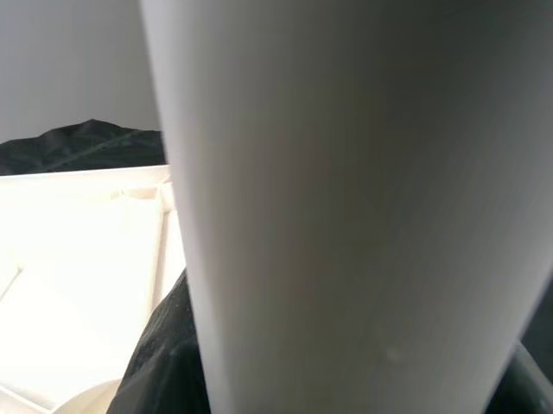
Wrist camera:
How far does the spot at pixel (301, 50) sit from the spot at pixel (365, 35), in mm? approximately 8 millimeters
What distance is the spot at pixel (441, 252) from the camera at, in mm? approximately 53 millimeters
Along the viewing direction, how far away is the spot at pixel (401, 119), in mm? approximately 47 millimeters
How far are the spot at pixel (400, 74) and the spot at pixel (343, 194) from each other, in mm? approximately 18 millimeters
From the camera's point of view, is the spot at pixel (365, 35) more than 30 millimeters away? yes
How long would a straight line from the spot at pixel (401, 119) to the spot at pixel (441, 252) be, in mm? approximately 21 millimeters
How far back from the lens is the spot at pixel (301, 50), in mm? approximately 46 millimeters
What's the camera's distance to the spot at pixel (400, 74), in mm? approximately 45 millimeters
